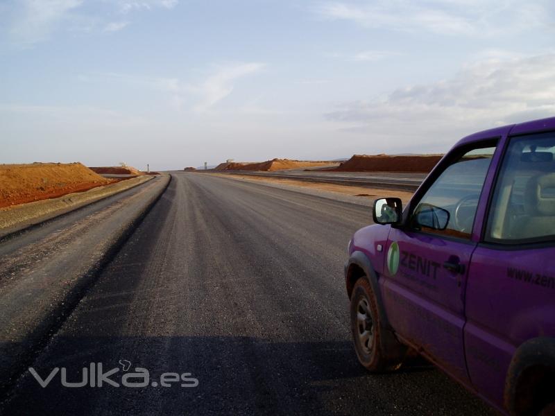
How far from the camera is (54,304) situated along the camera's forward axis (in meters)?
5.96

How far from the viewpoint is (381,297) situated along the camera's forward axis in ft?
11.7

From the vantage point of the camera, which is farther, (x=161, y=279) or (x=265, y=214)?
(x=265, y=214)

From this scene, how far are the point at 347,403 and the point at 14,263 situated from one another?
7831 millimetres

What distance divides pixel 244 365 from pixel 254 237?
708 cm

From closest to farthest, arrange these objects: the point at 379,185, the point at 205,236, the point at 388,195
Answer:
the point at 205,236, the point at 388,195, the point at 379,185

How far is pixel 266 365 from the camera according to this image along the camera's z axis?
3969mm

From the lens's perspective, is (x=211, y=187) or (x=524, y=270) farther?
(x=211, y=187)

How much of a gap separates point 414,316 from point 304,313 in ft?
7.90

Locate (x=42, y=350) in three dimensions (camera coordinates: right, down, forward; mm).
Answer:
(-2318, 1407, 4441)

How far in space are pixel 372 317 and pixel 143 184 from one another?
49595mm

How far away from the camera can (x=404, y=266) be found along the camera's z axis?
10.5ft

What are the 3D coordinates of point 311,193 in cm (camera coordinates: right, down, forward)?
(213, -90, 2853)

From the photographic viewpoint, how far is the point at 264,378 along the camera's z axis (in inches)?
147

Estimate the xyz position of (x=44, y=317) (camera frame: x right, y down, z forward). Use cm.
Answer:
(-284, 133, 547)

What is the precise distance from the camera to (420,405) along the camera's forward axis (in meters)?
3.25

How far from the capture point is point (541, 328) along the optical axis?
1.87 m

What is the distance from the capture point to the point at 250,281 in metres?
6.90

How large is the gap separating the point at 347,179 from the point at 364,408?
145 ft

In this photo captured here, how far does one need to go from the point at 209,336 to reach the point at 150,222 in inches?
419

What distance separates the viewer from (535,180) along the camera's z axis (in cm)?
236

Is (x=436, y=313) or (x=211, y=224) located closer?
(x=436, y=313)

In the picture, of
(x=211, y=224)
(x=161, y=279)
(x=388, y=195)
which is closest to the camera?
(x=161, y=279)
